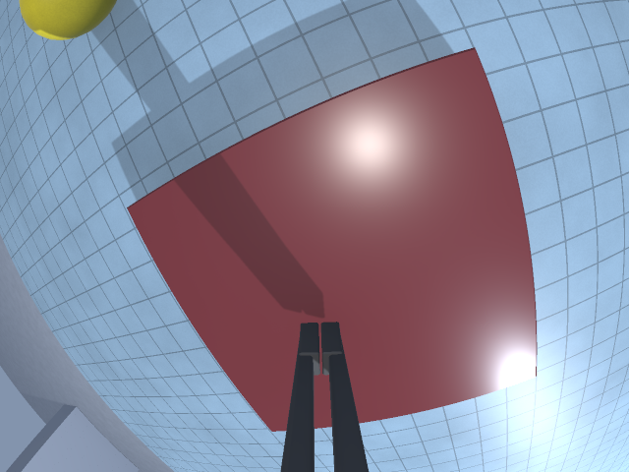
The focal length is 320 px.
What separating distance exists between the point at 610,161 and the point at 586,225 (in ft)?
0.116

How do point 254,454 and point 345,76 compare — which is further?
point 254,454

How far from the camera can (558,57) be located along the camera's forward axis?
0.308 feet

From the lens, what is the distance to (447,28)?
4.00 inches

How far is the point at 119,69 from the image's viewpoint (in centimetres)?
13.1

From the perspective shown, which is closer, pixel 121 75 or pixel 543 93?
pixel 543 93

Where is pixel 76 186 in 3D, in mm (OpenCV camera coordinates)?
(-155, -32, 163)

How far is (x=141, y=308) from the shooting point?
0.187 meters

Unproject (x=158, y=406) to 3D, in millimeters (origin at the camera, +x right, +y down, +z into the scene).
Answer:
(-140, 154, 232)

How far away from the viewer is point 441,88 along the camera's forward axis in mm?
92

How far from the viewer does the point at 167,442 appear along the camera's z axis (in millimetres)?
261

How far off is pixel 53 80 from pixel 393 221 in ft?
0.733

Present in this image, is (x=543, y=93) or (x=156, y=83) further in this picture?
(x=156, y=83)

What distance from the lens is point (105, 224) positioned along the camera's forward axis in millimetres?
168

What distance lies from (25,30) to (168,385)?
30.3 cm

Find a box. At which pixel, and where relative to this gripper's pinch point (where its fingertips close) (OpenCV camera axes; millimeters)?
[360, 247], offset (15, -36, -8)

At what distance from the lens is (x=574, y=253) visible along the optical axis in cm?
12.3

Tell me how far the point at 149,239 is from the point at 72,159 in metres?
0.095
